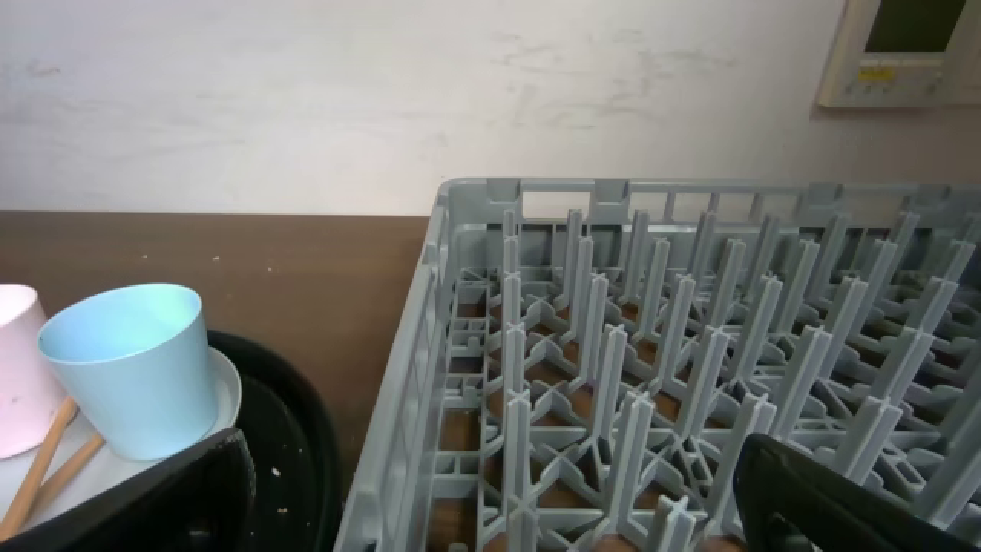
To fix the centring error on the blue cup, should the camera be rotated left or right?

left

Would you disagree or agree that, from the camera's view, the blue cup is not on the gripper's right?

agree

